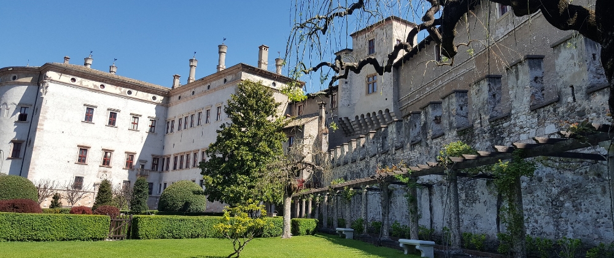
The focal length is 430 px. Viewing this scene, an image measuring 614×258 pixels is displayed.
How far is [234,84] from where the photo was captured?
3731 cm

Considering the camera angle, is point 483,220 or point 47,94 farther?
point 47,94

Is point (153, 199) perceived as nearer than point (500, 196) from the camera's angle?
No

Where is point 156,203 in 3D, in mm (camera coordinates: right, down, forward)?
(-14912, 7319, 42500)

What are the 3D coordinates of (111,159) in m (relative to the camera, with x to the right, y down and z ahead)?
(-18.69, 2.91, 41.06)

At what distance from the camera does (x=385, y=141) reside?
2005 centimetres

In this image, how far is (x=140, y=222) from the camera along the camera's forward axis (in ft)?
59.7

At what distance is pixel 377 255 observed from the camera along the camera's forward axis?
38.3 ft

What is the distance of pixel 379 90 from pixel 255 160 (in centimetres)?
979

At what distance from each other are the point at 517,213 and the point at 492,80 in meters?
4.15

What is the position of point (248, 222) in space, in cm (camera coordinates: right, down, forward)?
(-155, 248, 1145)

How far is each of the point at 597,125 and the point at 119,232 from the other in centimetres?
1752

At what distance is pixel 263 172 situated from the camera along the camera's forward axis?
2339 centimetres

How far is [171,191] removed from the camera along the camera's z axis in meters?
30.3

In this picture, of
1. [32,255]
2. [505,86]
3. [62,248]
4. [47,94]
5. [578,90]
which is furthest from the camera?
[47,94]

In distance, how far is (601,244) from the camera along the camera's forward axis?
26.3 ft

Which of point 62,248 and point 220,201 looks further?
point 220,201

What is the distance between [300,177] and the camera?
30.4 m

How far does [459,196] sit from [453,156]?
2123mm

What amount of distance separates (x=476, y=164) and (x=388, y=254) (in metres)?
3.67

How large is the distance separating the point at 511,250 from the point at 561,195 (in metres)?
1.66

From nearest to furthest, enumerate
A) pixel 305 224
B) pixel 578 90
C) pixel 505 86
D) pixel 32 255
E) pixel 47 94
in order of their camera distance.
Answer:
pixel 578 90, pixel 32 255, pixel 505 86, pixel 305 224, pixel 47 94

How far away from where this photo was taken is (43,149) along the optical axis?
37281mm
